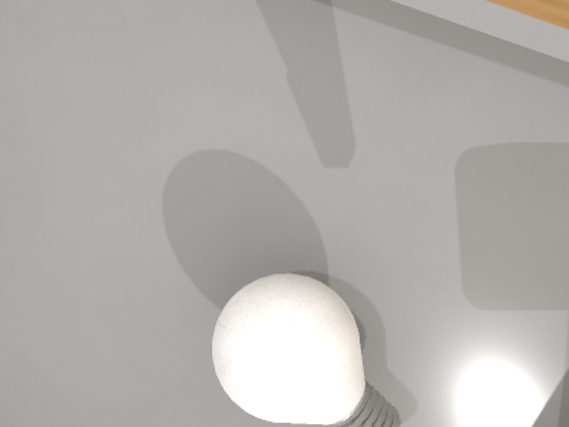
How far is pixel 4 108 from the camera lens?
14.7 centimetres

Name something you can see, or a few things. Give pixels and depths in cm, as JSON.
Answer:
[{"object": "tray", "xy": [212, 150], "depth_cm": 15.0}, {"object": "bulb", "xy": [301, 361], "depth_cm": 13.2}]

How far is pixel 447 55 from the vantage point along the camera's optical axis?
0.458 feet

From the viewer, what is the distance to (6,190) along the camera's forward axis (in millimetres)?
155

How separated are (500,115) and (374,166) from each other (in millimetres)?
33

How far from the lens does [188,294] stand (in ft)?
0.55

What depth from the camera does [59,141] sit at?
5.89 inches

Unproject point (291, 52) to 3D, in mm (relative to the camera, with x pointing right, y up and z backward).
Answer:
(2, 37, -140)

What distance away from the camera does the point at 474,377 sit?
17.7 cm

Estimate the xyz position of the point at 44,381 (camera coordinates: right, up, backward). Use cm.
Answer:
(-7.2, -5.1, -18.0)

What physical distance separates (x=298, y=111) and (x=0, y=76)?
0.07 meters

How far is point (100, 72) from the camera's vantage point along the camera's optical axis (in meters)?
0.14

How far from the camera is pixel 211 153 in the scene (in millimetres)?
150
